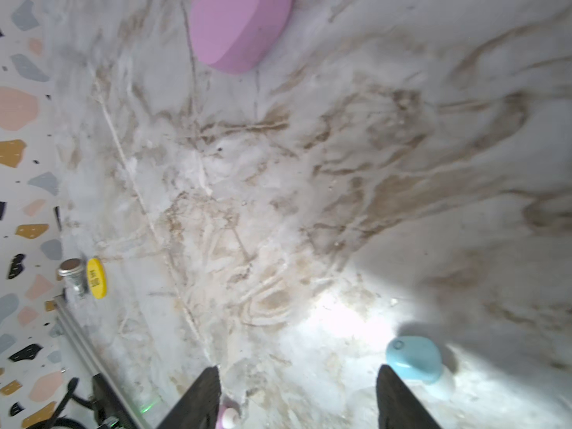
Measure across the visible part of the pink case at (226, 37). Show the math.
Actual size: about 4.9 cm
Endpoints: (190, 37), (279, 37)
Size in pixels = 279 - 190 = 89 px
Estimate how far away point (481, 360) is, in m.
0.102
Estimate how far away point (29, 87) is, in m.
0.400
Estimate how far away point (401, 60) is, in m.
0.105
